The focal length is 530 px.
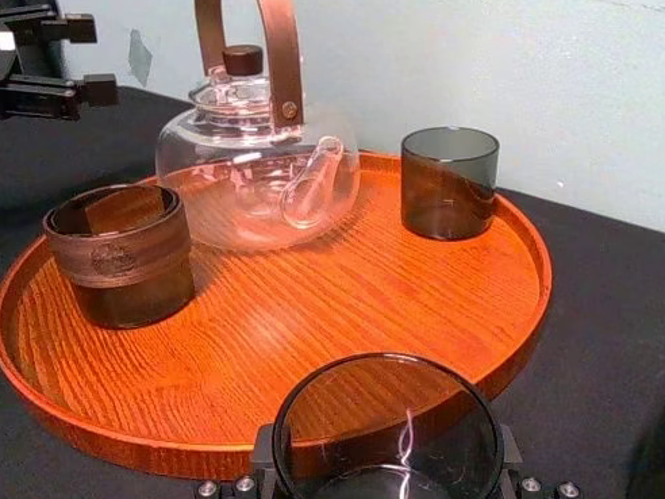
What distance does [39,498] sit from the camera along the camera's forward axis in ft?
0.694

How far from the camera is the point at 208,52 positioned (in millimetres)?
409

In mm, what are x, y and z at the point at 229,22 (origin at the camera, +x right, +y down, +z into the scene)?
(-118, -262, 637)

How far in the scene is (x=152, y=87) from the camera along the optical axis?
827 mm

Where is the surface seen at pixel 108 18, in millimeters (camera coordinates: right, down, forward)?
(-333, -345, 835)

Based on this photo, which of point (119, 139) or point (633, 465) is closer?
point (633, 465)

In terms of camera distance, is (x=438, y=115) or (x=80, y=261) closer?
(x=80, y=261)

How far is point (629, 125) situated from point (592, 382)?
0.215m

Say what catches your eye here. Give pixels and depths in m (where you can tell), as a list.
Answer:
- tray [334,288]: 0.326 m
- glass [387,417]

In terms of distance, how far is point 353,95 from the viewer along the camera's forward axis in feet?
1.787

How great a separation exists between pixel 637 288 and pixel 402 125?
0.276 m

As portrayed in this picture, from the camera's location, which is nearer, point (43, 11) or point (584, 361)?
point (584, 361)

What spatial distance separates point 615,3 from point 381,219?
0.698 feet

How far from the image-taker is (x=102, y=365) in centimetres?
27.5

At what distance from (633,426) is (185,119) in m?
0.327

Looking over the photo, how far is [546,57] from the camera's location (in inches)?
15.53

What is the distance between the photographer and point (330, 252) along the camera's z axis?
0.365m

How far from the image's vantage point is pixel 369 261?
35.1cm
